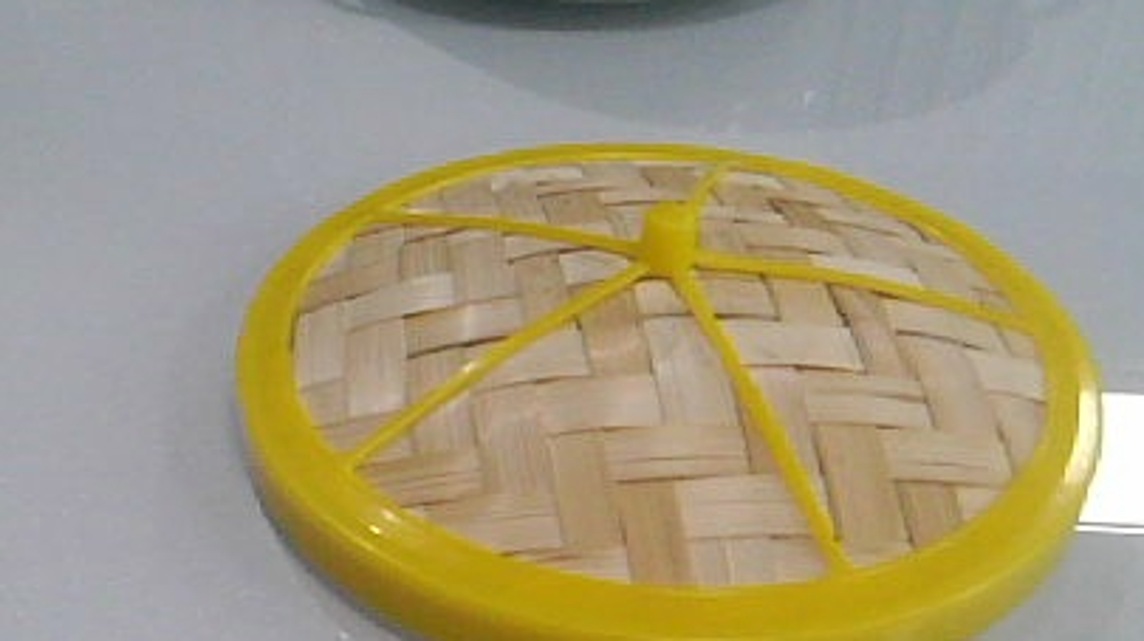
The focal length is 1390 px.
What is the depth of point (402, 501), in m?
0.31
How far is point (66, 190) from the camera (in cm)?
46.3
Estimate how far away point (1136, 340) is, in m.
0.40
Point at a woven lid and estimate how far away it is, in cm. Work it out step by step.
Pixel: (665, 405)
Opposite edges: (244, 422), (1100, 422)
Span in the image = 1100 - 244 = 856 px
Actual span: about 20.9 cm
Depth = focal length * actual span / span in the image = 1390 * 20.9 / 856 = 33.9 cm
